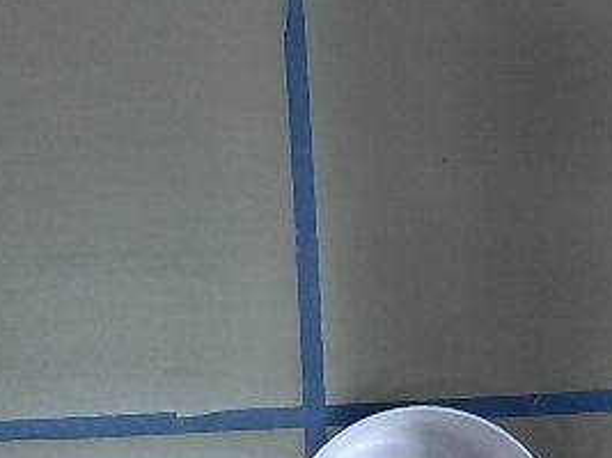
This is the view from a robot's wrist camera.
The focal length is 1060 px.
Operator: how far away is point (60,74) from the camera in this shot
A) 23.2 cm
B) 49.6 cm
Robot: B
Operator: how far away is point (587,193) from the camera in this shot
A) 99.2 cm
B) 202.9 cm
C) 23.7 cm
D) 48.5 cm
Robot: D
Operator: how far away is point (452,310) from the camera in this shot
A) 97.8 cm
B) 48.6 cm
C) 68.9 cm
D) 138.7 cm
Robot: B
